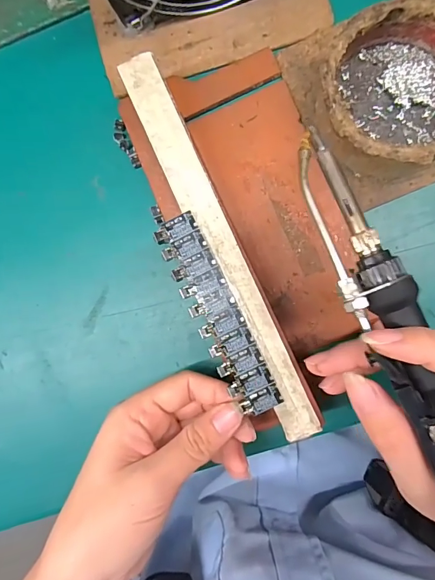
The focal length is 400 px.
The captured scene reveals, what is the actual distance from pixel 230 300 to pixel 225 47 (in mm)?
161

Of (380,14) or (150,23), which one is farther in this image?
(150,23)

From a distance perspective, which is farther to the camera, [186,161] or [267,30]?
[267,30]

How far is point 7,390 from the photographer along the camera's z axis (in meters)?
0.269

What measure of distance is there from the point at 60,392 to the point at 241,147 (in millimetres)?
193

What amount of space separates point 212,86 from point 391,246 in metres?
0.145

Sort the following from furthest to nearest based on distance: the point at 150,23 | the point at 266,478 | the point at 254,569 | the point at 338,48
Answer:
the point at 266,478, the point at 150,23, the point at 254,569, the point at 338,48

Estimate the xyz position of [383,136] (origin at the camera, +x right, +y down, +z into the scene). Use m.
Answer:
(0.098, -0.091, 0.227)

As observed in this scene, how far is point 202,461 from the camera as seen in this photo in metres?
0.200

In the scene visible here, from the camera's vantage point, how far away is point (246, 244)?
23.7 centimetres

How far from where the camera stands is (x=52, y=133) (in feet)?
0.860

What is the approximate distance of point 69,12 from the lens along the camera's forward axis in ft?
0.836

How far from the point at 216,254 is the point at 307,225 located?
0.206 feet

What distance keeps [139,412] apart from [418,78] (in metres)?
0.236

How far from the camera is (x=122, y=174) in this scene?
0.254m

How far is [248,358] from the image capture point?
0.677ft

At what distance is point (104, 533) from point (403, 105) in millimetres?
271

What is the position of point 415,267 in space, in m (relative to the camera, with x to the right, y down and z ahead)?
(0.117, -0.014, 0.231)

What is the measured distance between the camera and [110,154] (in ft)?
0.836

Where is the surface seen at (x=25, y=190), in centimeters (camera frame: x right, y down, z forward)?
(-12.8, -6.7, 26.6)

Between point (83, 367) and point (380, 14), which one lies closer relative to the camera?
point (380, 14)

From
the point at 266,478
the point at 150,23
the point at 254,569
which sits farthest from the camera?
the point at 266,478

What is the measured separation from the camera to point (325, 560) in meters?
0.226
